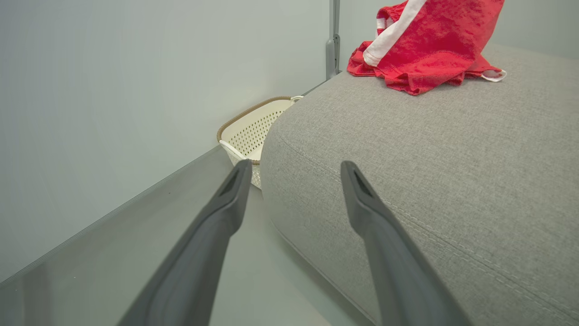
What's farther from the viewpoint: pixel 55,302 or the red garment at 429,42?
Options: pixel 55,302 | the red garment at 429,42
pixel 55,302
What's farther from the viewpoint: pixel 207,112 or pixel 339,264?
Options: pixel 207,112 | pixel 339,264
pixel 207,112
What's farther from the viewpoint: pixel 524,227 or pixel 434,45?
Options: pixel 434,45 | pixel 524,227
pixel 434,45
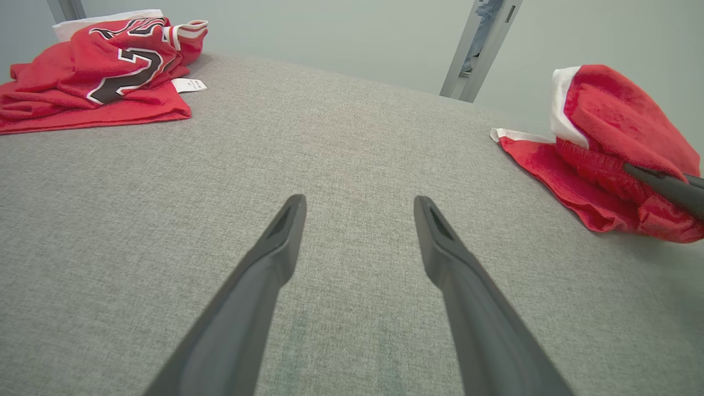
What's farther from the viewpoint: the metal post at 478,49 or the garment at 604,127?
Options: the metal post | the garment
the metal post
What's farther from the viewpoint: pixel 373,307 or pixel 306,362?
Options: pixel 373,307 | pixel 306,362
pixel 373,307
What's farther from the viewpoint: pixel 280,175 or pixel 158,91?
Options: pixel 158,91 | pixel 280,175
pixel 158,91
